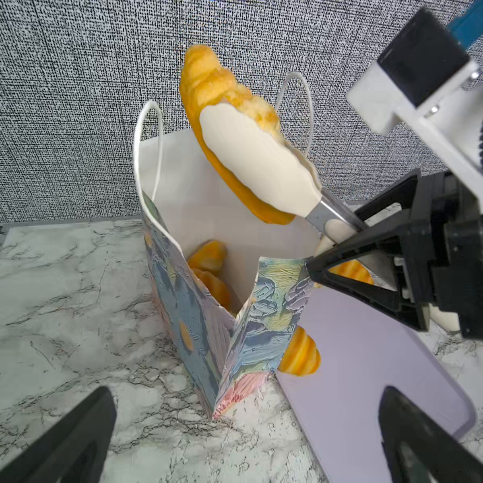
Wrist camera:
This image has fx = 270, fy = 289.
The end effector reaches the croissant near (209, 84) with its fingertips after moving 2.1 centimetres left, 9.9 centimetres up and 15.2 centimetres forward.
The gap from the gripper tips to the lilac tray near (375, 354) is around 43.7 centimetres.
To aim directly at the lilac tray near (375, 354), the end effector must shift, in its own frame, down.
